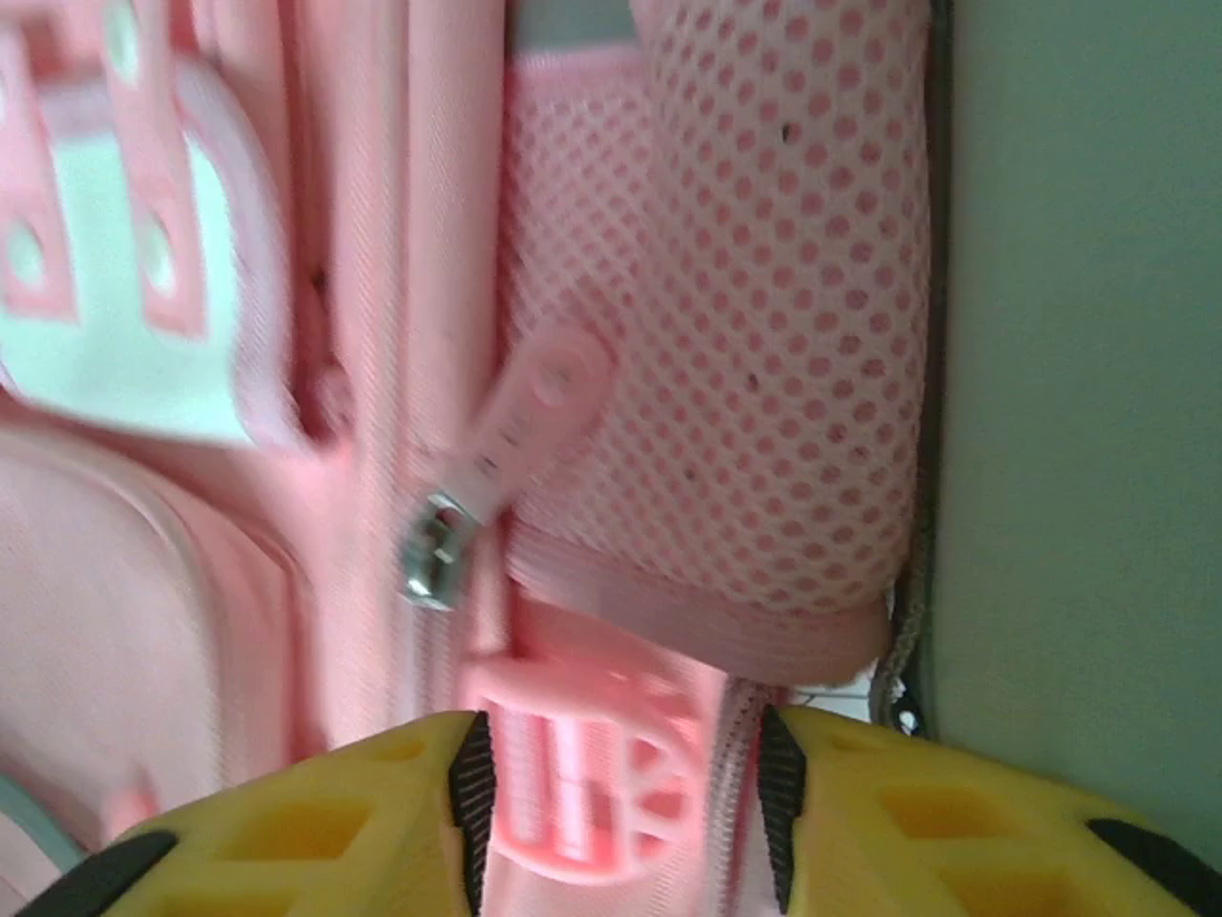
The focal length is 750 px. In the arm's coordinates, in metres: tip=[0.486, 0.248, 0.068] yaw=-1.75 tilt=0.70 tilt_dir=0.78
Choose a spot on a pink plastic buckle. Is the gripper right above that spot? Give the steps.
Pink plastic buckle: at (573, 765)
Spot straight below the gripper: (663, 717)
Error right in the image ~ -0.014 m
Error up in the image ~ -0.010 m
Image right, in the arm's axes = (cos(yaw), sin(yaw)) = (cos(-1.75), sin(-1.75)) = (-0.178, -0.984)
Image up, in the arm's axes = (-sin(yaw), cos(yaw)) = (0.984, -0.178)
Move = error right * image right + error up * image up = -0.014 * (-0.178, -0.984) + (-0.010) * (0.984, -0.178) = (-0.007, 0.016) m
Target = tip + move = (0.486, 0.248) + (-0.007, 0.016) = (0.479, 0.264) m
Distance to move = sqrt((-0.007)**2 + 0.016**2) = 0.017 m
Lined up (within 0.02 m)? 0.017 < 0.02, so yes
